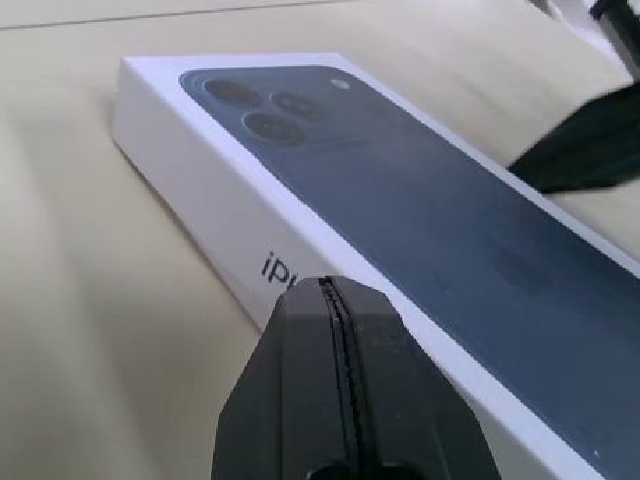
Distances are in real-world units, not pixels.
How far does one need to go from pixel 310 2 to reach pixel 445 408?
0.923 feet

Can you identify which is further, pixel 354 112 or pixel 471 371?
pixel 354 112

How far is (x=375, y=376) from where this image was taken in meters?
0.07

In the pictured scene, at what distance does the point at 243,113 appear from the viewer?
145 millimetres

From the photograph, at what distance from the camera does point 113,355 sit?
0.370 feet

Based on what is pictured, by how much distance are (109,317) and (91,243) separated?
21 millimetres

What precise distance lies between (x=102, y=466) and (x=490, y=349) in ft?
0.25

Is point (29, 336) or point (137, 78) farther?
point (137, 78)

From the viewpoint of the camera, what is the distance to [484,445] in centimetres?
6.5

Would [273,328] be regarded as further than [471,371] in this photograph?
No

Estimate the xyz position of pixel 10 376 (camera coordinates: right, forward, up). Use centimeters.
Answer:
(-5.9, 10.0, -2.6)

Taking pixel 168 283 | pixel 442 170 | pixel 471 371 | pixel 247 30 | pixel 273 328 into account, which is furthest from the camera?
pixel 247 30

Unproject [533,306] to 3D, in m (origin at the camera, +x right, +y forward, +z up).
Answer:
(0.049, 0.131, -0.015)

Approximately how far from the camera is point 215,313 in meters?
0.13

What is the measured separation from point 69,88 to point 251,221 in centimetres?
8.6

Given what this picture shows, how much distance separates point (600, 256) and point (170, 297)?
12.6 cm

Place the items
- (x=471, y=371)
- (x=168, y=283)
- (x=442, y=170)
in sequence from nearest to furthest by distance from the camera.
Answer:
(x=471, y=371) < (x=168, y=283) < (x=442, y=170)

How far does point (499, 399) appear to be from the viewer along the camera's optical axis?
100 mm

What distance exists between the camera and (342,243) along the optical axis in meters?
0.12

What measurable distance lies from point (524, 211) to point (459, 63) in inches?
7.50

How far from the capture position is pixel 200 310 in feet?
0.43

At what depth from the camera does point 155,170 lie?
0.14 m

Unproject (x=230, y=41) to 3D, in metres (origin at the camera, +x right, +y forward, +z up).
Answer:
(-0.038, 0.234, 0.085)
